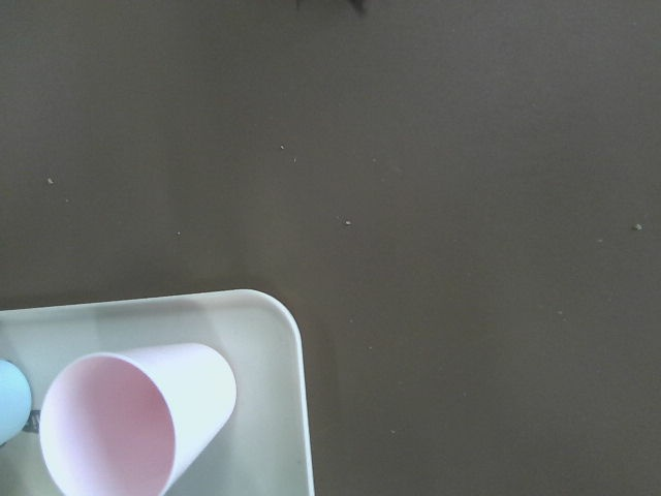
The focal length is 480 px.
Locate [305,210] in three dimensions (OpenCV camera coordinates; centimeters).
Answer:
(-1.6, -2.2, 28.8)

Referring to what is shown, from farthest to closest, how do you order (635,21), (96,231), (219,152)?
(96,231) > (219,152) > (635,21)

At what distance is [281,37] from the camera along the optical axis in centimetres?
29.2

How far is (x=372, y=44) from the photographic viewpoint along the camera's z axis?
0.278m

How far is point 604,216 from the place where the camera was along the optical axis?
24.8cm

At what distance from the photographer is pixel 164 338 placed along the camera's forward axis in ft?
1.013

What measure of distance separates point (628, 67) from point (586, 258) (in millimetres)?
101

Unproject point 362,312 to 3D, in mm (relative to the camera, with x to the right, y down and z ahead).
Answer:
(18, 39, 279)

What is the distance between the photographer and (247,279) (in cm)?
29.7

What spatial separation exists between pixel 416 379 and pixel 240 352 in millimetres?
108

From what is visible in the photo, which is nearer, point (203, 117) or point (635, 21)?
point (635, 21)

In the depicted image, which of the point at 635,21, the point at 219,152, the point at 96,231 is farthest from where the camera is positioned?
the point at 96,231

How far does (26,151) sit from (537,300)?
1.152 ft

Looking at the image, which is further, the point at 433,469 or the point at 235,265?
the point at 235,265

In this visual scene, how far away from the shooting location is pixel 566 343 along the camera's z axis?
0.252 metres

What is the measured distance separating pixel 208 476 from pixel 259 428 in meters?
0.049

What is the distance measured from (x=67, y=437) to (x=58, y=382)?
0.031 meters

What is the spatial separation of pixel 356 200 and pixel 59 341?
0.228 meters

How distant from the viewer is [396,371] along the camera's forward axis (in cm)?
27.3

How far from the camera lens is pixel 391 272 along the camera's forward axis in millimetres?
275

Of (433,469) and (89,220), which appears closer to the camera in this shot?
(433,469)

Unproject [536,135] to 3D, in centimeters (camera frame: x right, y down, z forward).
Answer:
(11.0, -5.9, 25.6)

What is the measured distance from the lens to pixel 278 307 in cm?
28.3
